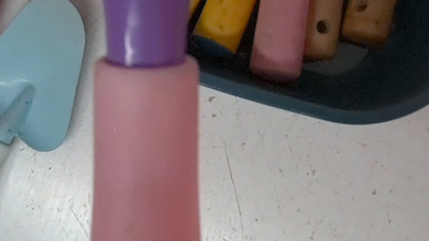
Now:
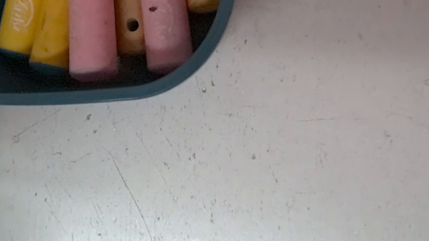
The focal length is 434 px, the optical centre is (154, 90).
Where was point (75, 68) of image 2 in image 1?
[260, 64]
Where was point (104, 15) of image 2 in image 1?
[301, 17]
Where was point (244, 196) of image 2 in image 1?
[352, 226]
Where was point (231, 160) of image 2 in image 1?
[351, 188]
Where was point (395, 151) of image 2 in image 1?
out of view
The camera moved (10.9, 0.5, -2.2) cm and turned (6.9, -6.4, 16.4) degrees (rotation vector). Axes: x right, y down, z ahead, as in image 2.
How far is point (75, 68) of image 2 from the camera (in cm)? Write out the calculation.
Same point in image 1: (260, 64)
Lens distortion: small
Without the rotation = (260, 64) rotated by (-6.9, 6.4, -16.4) degrees = (307, 79)
Parallax in x = 307 - 75 = 232 px
Pixels from centre = 307 - 154 = 153 px
Depth = (focal length · move right - pixels from centre · move ahead) / parallax = (434 · 10.9 - 153 · (-2.2)) / 232 = (4730.6 - (-336.6)) / 232 = 5067.2 / 232 = 21.8 cm
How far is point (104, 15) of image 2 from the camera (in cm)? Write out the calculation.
Same point in image 1: (301, 17)
Lens distortion: small, but non-square pixels can throw off triangulation
Depth by eye ≈ 22.5 cm
